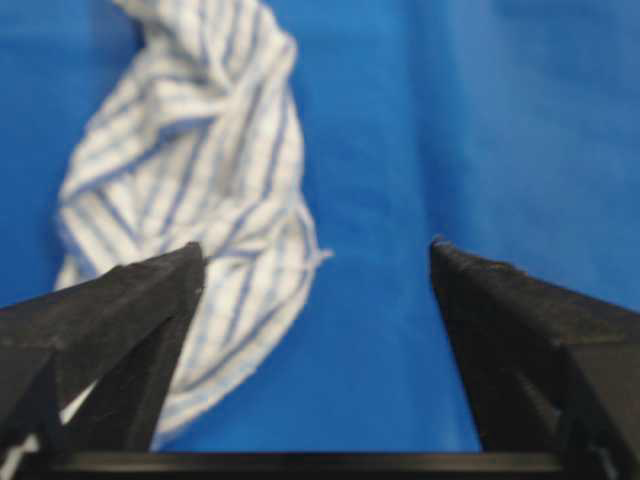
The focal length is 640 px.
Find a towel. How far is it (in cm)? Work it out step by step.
Pixel: (191, 170)
Opposite edges: (58, 224), (314, 224)
Apparent size = 314 - 58 = 256 px
Real size ≈ 13.0 cm
Depth = focal length · real size / apparent size = 640 · 13.0 / 256 = 32.5 cm
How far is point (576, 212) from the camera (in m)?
0.356
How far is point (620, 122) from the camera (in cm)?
37.4
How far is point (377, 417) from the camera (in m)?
0.323
